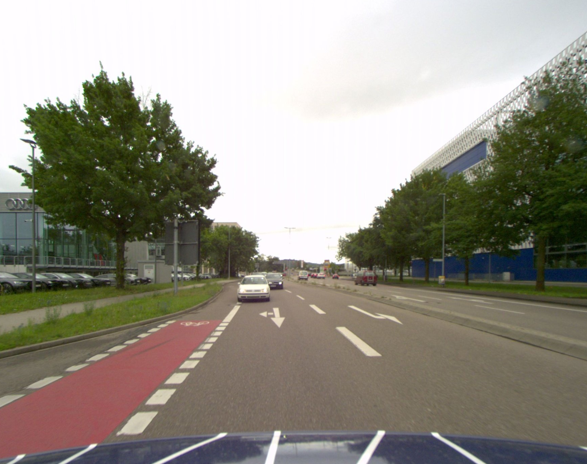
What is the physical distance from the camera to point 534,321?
10.2 m

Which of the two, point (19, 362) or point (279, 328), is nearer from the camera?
point (19, 362)

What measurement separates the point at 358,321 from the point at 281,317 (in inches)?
112

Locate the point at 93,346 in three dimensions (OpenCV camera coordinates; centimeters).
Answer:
(-496, 280, 701)

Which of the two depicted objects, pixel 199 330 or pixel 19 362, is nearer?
pixel 19 362

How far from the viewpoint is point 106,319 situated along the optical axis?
10.1 m

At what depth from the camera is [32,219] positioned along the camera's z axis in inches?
643

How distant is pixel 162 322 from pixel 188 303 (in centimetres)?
460

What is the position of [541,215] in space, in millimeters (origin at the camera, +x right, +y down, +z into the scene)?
(17870, -1030, 23699)

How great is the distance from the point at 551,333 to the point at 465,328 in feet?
7.31

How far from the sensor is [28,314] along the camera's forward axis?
36.2 ft

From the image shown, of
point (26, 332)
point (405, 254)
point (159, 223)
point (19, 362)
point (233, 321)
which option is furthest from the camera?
point (405, 254)

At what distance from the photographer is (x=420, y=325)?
8985mm

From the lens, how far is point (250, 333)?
27.0 feet

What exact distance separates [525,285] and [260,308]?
3189 cm

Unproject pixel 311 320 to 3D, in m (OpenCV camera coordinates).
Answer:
(0.60, 3.05, 10.31)

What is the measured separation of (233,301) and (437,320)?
1149 cm

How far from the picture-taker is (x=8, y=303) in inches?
492

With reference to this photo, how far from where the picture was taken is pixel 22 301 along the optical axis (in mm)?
13115

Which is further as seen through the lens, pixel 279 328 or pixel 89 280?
pixel 89 280

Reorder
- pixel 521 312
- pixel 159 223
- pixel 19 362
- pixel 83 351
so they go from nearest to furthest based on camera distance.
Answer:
1. pixel 19 362
2. pixel 83 351
3. pixel 521 312
4. pixel 159 223

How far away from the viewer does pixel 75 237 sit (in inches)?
2755

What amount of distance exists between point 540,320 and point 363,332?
7.21 m
